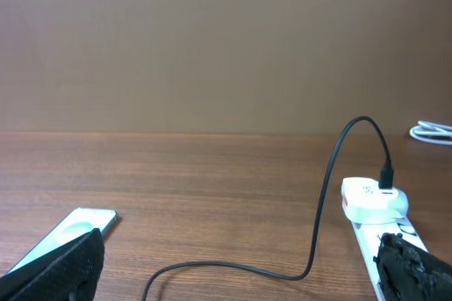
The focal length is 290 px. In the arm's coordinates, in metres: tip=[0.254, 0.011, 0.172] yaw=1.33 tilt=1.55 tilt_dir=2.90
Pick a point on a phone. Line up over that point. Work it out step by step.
Phone: at (84, 218)
Spot straight below the gripper: below the picture
Gap right in the picture: about -0.213 m
Gap up in the picture: about 0.225 m
Picture right, in the arm's axes = (cos(yaw), sin(yaw)) = (cos(1.33), sin(1.33)) = (0.238, 0.971)
Picture up, in the arm's axes = (-sin(yaw), cos(yaw)) = (-0.971, 0.238)
Move = gap right * picture right + gap up * picture up = -0.213 * (0.238, 0.971) + 0.225 * (-0.971, 0.238) = (-0.269, -0.153) m
Goal = tip + move = (0.254, 0.011) + (-0.269, -0.153) = (-0.015, -0.142) m
Distance to move = sqrt((-0.269)^2 + (-0.153)^2) = 0.309 m
Lined up already (within 0.02 m)? 0.309 >= 0.02, so no
